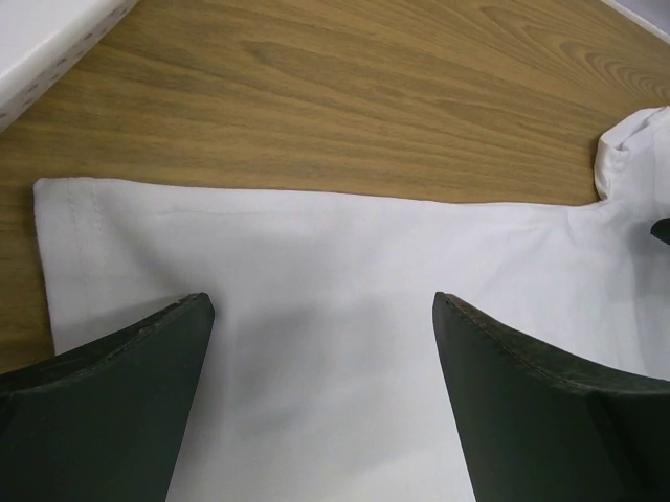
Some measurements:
(1) which is nearer, the spot at pixel (171, 241) or the spot at pixel (648, 178)
Solution: The spot at pixel (171, 241).
(2) the depth at the spot at pixel (558, 164)?
Solution: 11.4 inches.
(3) Where along the depth axis is the spot at pixel (132, 471), counting from the camera?
Solution: 3.7 inches.
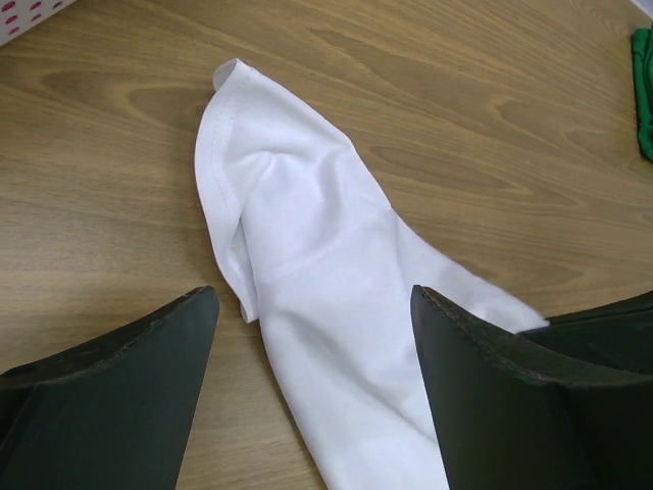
(4) which is nearer, the spot at pixel (103, 121) or the spot at pixel (329, 22)
Solution: The spot at pixel (103, 121).
(5) the depth at the spot at pixel (552, 195)?
Solution: 15.1 inches.
(6) Where along the depth axis is the spot at pixel (456, 234), counting from the camera?
Solution: 12.2 inches.
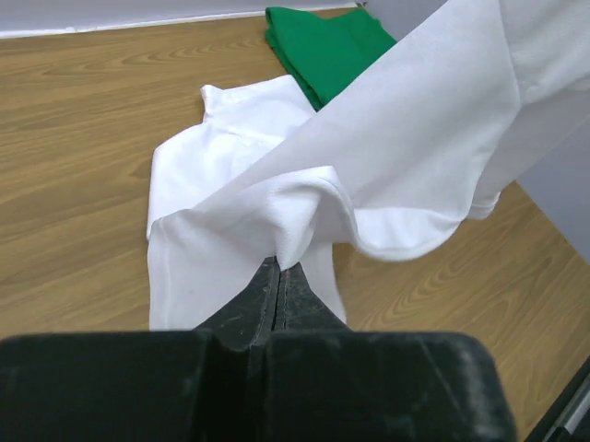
(7) which is nearer, the spot at pixel (441, 191) or the spot at pixel (529, 344)
Solution: The spot at pixel (441, 191).
(8) the depth at the spot at pixel (130, 232)?
Solution: 14.4 inches.
(9) Where along the depth axis is the spot at pixel (231, 22), counting from the camera?
Solution: 22.6 inches.
